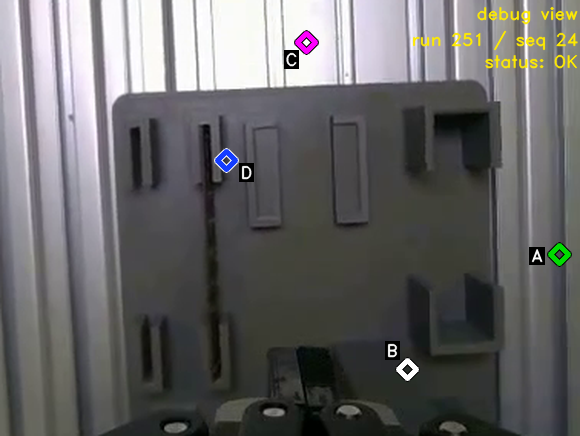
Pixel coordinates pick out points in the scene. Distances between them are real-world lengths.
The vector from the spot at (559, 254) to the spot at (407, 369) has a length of 0.11 metres.
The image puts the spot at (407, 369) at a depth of 0.35 metres.
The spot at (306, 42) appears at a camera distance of 0.33 metres.
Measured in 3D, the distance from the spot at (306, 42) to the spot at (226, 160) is 0.08 metres.
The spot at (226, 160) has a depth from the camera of 0.33 metres.
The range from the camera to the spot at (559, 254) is 0.36 metres.
